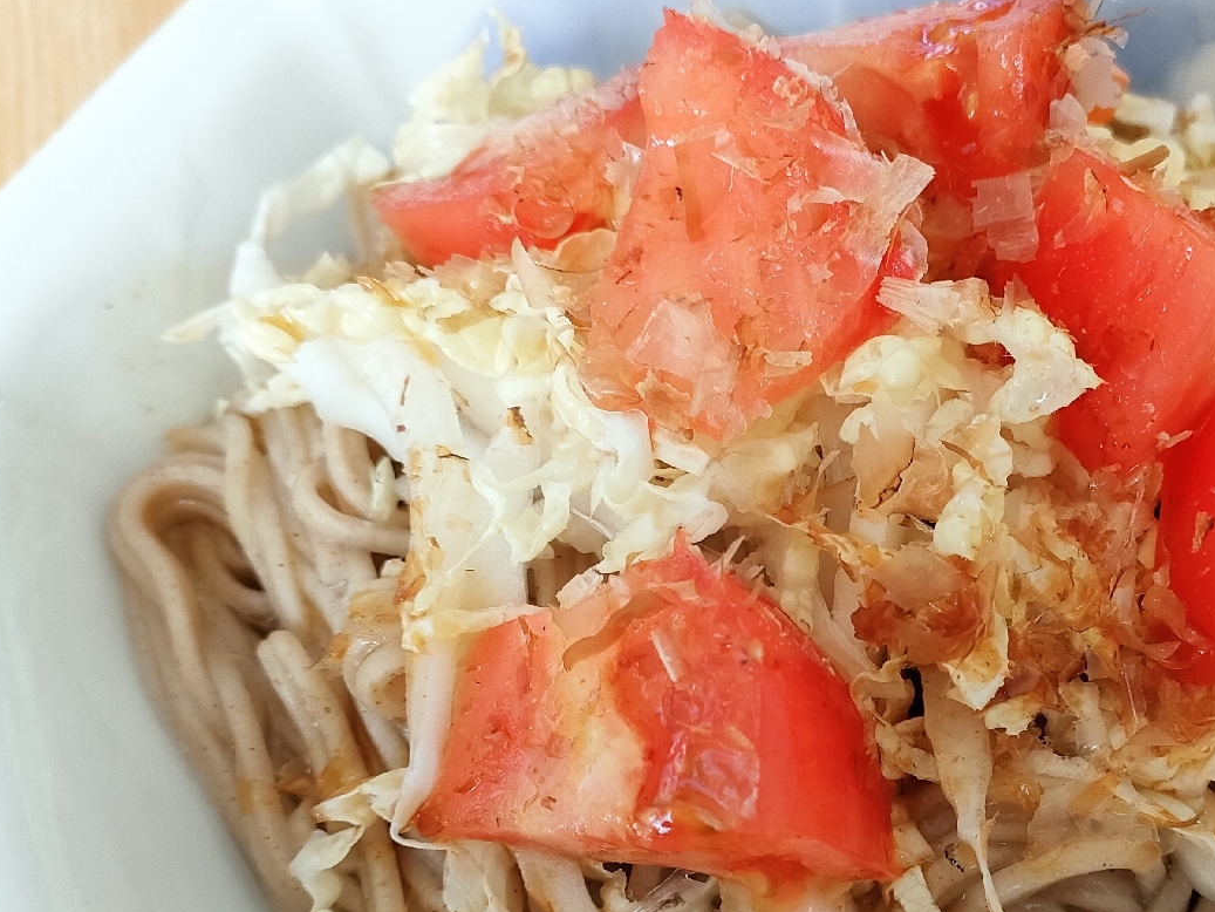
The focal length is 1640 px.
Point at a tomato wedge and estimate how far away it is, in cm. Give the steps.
Position in the image: (662, 735)
Edges: (456, 707), (876, 768)
Size in pixels = √((876 - 456)² + (768 - 707)²) = 424 px
True size ≈ 4.5 cm
Distance from the camera = focal length × true size / size in pixels = 1640 × 4.5 / 424 = 17.4 cm
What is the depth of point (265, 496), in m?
0.219
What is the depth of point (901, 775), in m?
0.187
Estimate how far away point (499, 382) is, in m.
0.193
